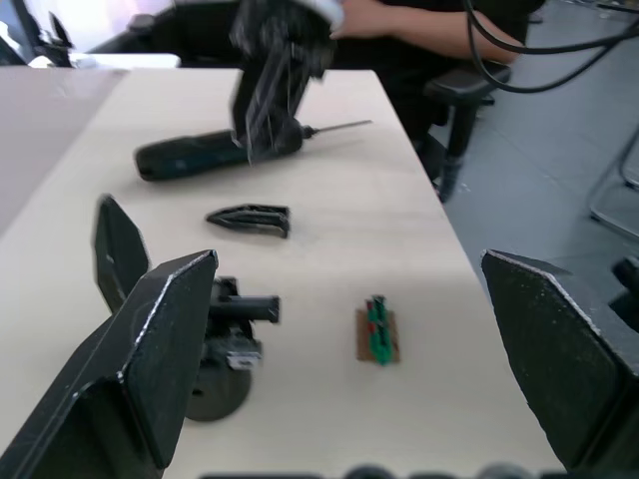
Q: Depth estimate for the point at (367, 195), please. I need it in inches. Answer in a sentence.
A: The point at (367, 195) is at a depth of 15.2 in.
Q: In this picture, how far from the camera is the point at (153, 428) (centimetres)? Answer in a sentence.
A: In camera coordinates, the point at (153, 428) has a depth of 6.4 cm.
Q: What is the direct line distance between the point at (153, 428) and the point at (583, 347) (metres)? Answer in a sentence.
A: As the crow flies, the point at (153, 428) to the point at (583, 347) is 0.073 m.
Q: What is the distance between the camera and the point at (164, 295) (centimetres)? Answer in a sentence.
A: The point at (164, 295) sits 7.0 cm from the camera.
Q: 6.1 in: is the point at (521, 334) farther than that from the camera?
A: no
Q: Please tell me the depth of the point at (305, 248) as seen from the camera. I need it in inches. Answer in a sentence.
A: Along the camera's viewing axis, the point at (305, 248) is 12.9 in out.
